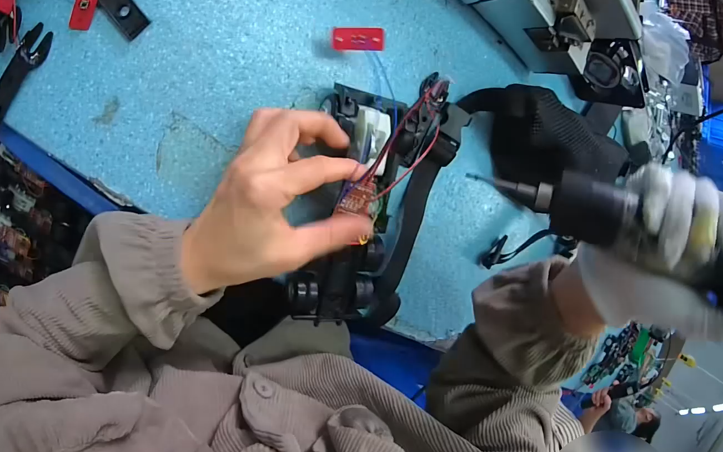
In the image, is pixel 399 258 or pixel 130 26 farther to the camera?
pixel 399 258

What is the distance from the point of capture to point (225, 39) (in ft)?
0.676

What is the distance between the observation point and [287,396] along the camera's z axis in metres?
0.242

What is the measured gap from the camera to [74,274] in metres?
0.187

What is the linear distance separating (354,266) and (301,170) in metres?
0.114

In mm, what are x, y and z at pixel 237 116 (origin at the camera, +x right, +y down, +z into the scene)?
(-90, -80, 230)

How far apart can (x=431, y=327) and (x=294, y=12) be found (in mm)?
365

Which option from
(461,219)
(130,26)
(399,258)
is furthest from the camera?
(461,219)

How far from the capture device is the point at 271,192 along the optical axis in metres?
0.183

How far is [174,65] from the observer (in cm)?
19.5

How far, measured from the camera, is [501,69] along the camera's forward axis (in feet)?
1.078

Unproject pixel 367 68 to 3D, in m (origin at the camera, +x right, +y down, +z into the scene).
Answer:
(0.007, -0.130, 0.264)

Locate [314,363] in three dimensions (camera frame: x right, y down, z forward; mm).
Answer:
(-46, 140, 326)

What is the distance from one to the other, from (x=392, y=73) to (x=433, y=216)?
147 millimetres

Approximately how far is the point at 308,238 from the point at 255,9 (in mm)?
173

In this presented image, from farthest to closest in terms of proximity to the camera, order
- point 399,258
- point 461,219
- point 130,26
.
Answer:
point 461,219, point 399,258, point 130,26

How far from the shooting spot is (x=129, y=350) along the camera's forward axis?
0.799ft

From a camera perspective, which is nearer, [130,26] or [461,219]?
[130,26]

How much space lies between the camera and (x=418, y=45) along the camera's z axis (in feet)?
0.915

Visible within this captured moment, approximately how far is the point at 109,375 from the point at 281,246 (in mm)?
220

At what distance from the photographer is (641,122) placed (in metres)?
0.477

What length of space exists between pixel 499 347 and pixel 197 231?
0.769 ft
